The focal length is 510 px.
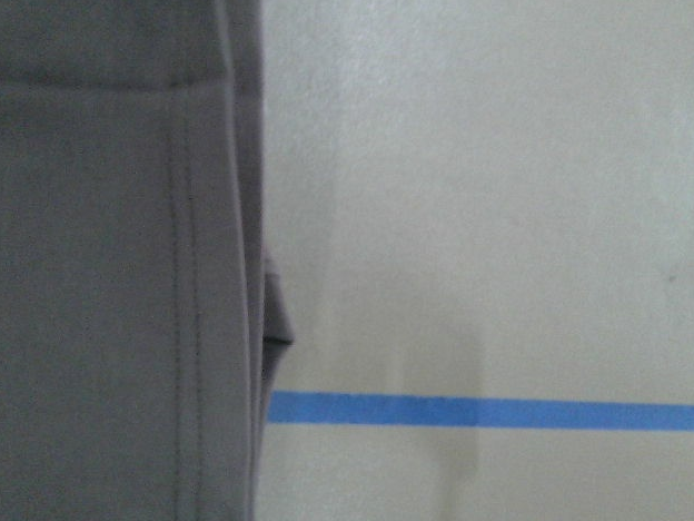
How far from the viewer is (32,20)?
0.448 feet

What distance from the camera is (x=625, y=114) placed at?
7.57 inches

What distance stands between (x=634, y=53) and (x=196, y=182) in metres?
0.17

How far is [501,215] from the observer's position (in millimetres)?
179

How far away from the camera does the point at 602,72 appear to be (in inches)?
7.49

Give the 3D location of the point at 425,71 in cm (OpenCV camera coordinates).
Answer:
(2.6, -6.3, 17.3)

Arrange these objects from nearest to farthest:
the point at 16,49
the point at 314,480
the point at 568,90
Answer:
the point at 16,49, the point at 314,480, the point at 568,90

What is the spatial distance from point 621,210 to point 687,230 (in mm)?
32

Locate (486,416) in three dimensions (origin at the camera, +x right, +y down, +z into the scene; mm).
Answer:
(48, 54, 176)

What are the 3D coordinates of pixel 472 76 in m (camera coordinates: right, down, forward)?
(0.043, -0.064, 0.177)

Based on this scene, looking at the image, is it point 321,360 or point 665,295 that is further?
point 665,295

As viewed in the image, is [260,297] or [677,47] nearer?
[260,297]

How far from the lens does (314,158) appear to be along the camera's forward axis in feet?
0.54

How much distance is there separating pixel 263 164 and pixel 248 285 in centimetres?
3.7

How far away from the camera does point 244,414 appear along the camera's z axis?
14.9 cm

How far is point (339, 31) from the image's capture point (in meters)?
0.17

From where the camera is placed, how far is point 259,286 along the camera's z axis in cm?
15.3

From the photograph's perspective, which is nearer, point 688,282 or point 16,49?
point 16,49

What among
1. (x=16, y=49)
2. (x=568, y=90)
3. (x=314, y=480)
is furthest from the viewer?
(x=568, y=90)

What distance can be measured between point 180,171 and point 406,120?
0.07 m

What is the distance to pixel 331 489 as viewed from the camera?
0.16 meters

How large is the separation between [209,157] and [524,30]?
0.395ft

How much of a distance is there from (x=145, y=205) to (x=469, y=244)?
0.340 ft
